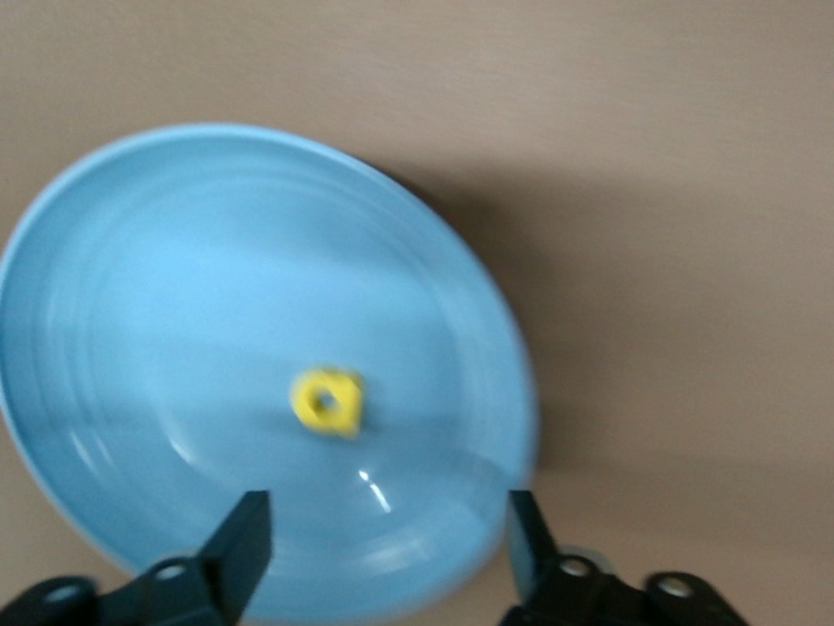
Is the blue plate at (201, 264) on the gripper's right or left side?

left

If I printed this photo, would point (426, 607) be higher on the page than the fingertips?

no

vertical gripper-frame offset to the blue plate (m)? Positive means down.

-0.080

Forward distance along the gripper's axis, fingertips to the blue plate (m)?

0.029

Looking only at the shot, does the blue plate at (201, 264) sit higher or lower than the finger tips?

higher

